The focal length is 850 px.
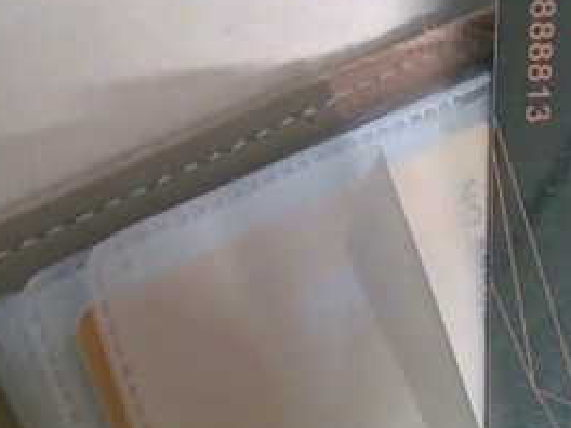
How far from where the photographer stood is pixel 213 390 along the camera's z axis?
0.09m

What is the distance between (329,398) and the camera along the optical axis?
0.09m

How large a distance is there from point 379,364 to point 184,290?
0.03 m

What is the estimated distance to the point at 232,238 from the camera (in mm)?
86

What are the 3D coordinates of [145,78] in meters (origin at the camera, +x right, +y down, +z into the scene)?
(-0.014, -0.014, 0.088)

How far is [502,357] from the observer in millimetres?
104

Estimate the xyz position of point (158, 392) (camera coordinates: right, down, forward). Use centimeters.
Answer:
(-1.3, 1.8, 8.3)

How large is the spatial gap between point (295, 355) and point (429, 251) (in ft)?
0.07

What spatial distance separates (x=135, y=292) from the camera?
82 mm

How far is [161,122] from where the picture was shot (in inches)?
3.50

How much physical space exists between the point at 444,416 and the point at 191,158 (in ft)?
0.14

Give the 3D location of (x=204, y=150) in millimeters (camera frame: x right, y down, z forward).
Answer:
(-9, -7, 92)

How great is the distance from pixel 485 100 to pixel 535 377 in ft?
0.11

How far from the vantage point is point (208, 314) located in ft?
0.28

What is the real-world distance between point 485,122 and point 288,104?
0.02 m

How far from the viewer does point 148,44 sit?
87mm

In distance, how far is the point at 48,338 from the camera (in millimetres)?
79
